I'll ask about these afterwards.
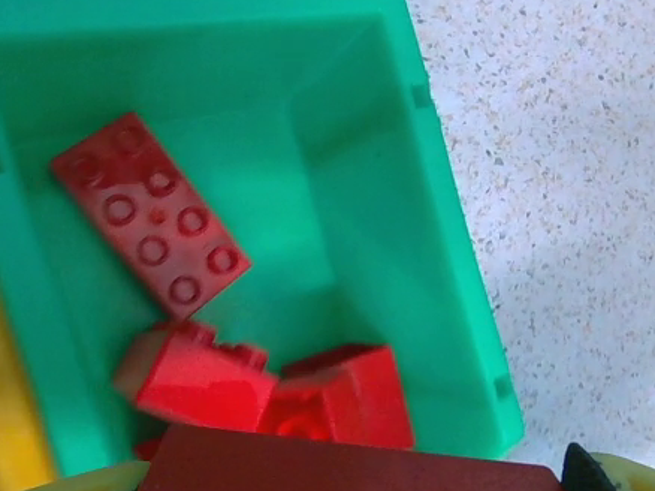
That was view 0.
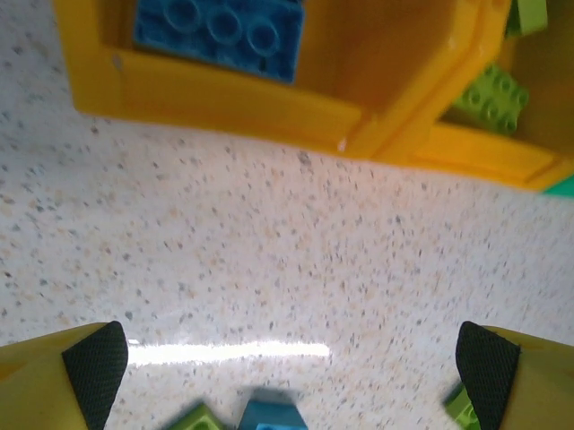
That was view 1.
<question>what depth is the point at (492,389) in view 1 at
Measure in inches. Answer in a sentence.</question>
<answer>The camera is separated from the point at (492,389) in view 1 by 3.1 in.</answer>
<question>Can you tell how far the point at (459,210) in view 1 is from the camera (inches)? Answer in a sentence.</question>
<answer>The point at (459,210) in view 1 sits 8.9 in from the camera.</answer>
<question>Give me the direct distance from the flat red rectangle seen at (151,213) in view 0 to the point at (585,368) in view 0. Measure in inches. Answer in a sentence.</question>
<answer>The actual distance between the flat red rectangle seen at (151,213) in view 0 and the point at (585,368) in view 0 is close to 8.8 in.</answer>
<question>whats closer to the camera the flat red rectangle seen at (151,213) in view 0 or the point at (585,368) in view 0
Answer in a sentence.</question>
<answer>Looking at the flat red rectangle seen at (151,213) in view 0 and the point at (585,368) in view 0, what sits nearer the lens is the flat red rectangle seen at (151,213) in view 0.</answer>
